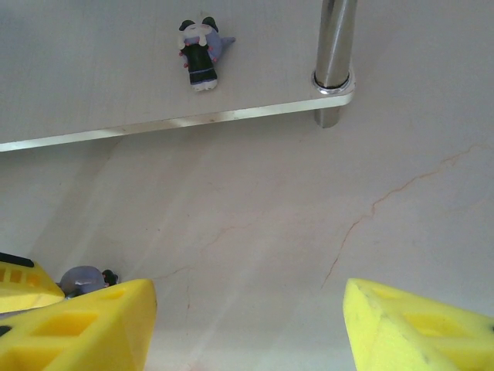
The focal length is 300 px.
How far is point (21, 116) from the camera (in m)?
0.303
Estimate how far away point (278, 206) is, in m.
0.290
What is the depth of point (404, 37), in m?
0.314
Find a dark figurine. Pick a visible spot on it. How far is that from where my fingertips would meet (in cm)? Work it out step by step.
Where the fingertips would meet: pixel (249, 294), depth ≈ 9.4 cm
Dark figurine: pixel (201, 45), depth ≈ 24.0 cm
Forward = object depth − fingertip depth = 24.0 − 9.4 = 14.6 cm
Right of the fingertips ≈ -3.6 cm
Down from the fingertips ≈ -14.4 cm
Total distance = √(forward² + right² + down²) = √(14.6² + (-3.6)² + (-14.4)²) = 20.8 cm
